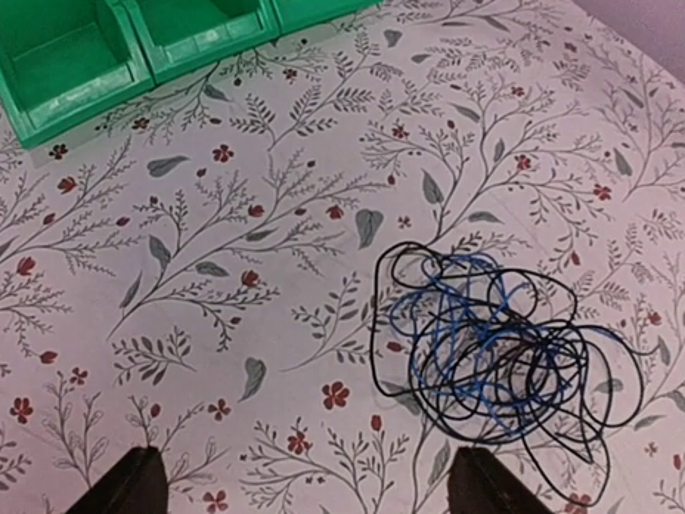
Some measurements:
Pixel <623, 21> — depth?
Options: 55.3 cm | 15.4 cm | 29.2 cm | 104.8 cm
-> 55.3 cm
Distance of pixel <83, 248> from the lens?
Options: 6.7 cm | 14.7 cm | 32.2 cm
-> 32.2 cm
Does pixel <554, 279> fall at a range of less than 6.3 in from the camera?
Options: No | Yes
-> No
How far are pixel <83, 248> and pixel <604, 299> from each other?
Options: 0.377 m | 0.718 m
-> 0.377 m
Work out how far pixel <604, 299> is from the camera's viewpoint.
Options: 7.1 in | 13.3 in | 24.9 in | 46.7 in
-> 13.3 in
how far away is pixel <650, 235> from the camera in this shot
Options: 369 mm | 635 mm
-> 369 mm
